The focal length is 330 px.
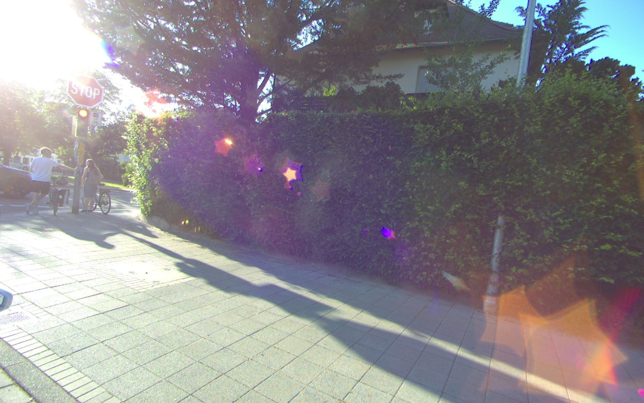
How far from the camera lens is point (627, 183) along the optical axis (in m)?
4.03

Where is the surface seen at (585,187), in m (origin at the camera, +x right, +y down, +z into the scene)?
(3.29, -0.28, 4.16)

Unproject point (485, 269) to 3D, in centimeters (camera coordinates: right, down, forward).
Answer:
(234, 81, 479)

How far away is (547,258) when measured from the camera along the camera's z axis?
443 centimetres

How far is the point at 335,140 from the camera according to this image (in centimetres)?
593

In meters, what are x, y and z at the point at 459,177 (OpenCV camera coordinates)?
(2.02, -0.47, 4.92)

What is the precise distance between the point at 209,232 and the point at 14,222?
189 inches

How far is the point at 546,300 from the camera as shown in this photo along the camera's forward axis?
4.52 meters

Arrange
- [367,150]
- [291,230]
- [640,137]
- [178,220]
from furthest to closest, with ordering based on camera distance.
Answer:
[178,220], [291,230], [367,150], [640,137]

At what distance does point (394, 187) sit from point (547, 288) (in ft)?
8.24

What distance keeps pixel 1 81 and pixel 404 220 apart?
32.9m

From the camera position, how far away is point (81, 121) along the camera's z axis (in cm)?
2997

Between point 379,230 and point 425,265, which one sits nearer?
point 425,265

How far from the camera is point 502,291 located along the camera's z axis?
477 cm

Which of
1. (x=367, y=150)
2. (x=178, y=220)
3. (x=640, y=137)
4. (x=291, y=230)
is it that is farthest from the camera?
(x=178, y=220)

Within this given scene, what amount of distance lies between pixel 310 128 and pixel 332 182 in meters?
1.09

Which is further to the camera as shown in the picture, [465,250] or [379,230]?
[379,230]

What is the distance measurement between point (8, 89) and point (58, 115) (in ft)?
11.4

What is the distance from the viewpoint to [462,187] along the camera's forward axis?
4927 mm

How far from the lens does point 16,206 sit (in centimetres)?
1092

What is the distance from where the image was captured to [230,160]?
7228 millimetres

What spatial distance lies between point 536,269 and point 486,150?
1697 millimetres

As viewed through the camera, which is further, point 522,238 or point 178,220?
point 178,220
